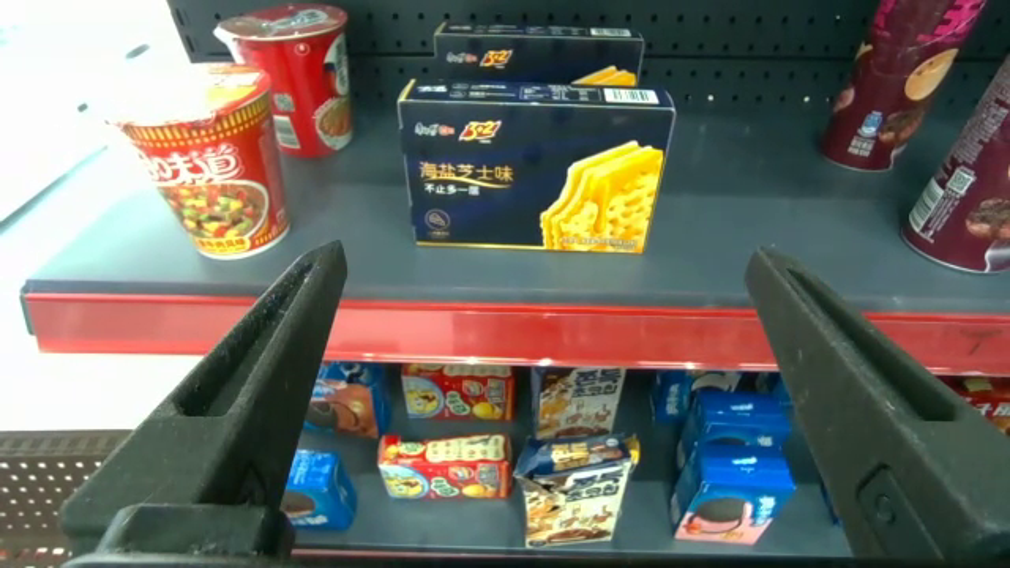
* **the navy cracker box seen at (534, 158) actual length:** 152 millimeters
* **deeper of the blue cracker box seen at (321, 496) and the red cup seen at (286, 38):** The blue cracker box
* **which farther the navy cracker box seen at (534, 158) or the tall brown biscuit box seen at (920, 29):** The tall brown biscuit box
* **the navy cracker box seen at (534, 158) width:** 102 millimeters
